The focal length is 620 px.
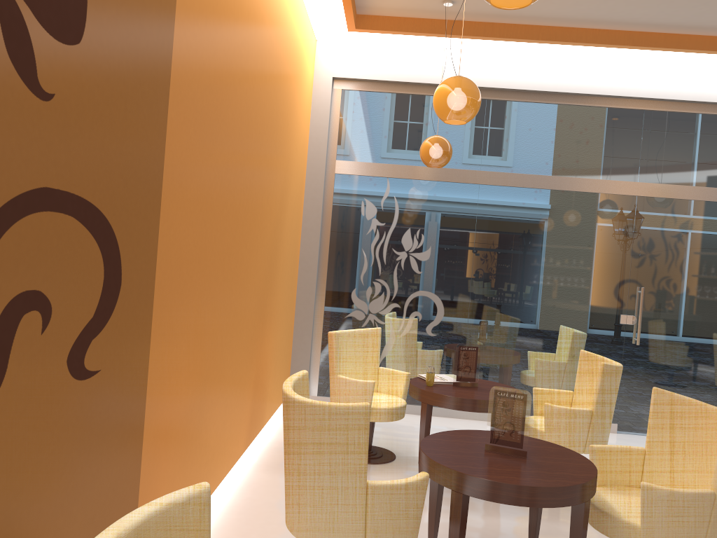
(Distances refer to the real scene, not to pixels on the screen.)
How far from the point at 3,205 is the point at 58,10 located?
59cm

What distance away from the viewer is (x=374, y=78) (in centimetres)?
653

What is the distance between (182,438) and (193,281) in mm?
789

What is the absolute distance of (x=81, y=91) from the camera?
1876mm

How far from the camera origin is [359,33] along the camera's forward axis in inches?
247

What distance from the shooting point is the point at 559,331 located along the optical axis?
6.55m

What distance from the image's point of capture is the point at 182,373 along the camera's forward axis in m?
3.04

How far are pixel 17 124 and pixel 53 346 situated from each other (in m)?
0.65

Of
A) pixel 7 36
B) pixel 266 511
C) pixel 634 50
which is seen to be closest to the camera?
pixel 7 36

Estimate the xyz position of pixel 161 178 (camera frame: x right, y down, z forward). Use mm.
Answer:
(-815, -372, 2567)

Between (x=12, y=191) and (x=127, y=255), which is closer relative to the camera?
(x=12, y=191)

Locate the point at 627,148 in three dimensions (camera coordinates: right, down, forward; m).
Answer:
(2.82, -1.26, 6.49)

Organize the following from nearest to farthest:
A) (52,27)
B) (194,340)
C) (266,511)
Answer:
1. (52,27)
2. (194,340)
3. (266,511)

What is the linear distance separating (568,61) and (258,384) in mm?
4524

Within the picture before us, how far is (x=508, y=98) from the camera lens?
21.5ft

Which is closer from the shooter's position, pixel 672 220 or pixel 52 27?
pixel 52 27

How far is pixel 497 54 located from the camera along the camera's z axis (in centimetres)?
647

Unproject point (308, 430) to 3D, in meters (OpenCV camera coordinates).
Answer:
(-0.21, 0.69, 2.64)

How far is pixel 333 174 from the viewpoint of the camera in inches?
262

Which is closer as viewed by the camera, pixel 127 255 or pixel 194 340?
pixel 127 255

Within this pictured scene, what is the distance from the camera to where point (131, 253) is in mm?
2330

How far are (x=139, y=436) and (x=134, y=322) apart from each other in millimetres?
506

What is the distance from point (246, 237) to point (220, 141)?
36.5 inches
